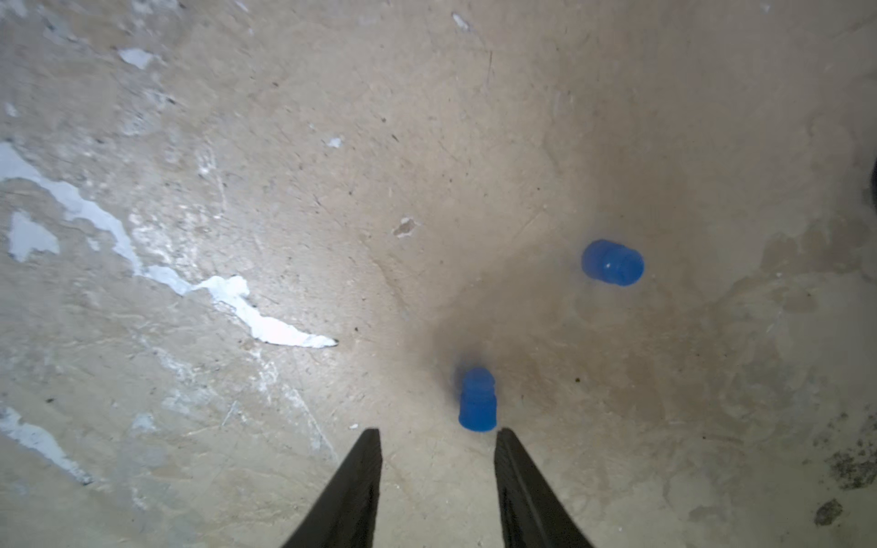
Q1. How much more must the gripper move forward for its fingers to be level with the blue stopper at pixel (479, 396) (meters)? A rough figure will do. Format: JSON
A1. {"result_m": 0.03}

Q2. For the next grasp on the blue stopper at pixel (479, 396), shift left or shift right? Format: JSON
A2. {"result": "right"}

